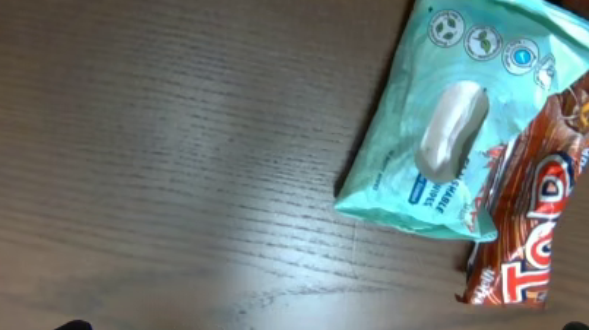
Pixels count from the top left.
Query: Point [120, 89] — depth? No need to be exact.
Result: 0.23 m
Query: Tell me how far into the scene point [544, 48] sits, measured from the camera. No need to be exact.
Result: 0.17 m
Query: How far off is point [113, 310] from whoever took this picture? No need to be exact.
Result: 0.29 m
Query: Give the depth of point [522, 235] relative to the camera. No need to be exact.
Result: 0.22 m
